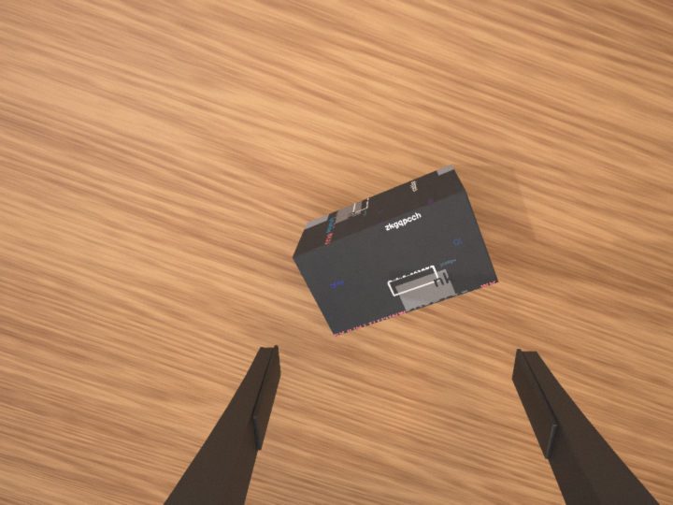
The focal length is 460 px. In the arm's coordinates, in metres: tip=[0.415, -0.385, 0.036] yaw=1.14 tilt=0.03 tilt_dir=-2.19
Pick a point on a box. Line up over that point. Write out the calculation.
Box: at (394, 252)
Going straight down, the gripper lands at: (391, 274)
Error right in the image ≈ 0.002 m
Error up in the image ≈ 0.013 m
Image right, in the arm's axes = (cos(yaw), sin(yaw)) = (cos(1.14), sin(1.14)) = (0.418, 0.909)
Image up, in the arm's axes = (-sin(yaw), cos(yaw)) = (-0.909, 0.418)
Move = error right × image right + error up × image up = 0.002 × (0.418, 0.909) + 0.013 × (-0.909, 0.418) = (-0.011, 0.007) m
New position = tip + move = (0.415, -0.385) + (-0.011, 0.007) = (0.404, -0.378) m
Distance to move = √((-0.011)² + 0.007²) = 0.013 m
Lined up already (within 0.02 m)? 0.013 < 0.02, so yes
